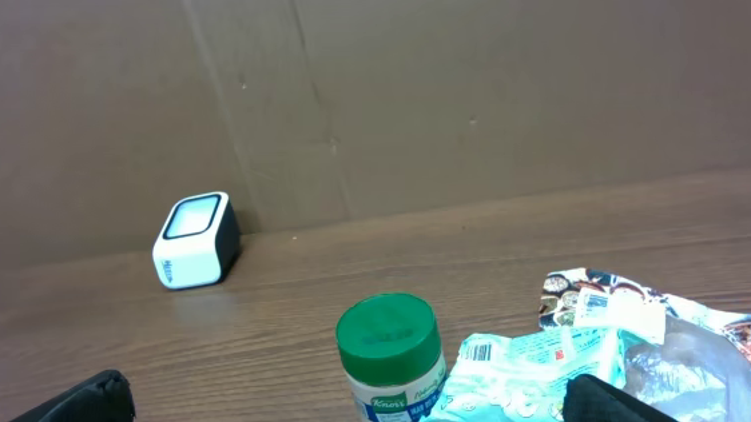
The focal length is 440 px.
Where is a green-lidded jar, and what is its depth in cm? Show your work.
Position in the image: (386, 331)
Opposite edges: (349, 381), (443, 360)
Size in pixels = √((443 - 349)² + (381 - 360)²) = 96 px
Real size ≈ 6.0 cm
Distance from the camera = focal length · real size / size in pixels = 440 · 6.0 / 96 = 27.5 cm
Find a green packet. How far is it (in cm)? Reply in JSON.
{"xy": [512, 373], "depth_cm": 25.5}
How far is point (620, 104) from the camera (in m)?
0.521
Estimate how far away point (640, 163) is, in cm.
54.9
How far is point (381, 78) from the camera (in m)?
0.560
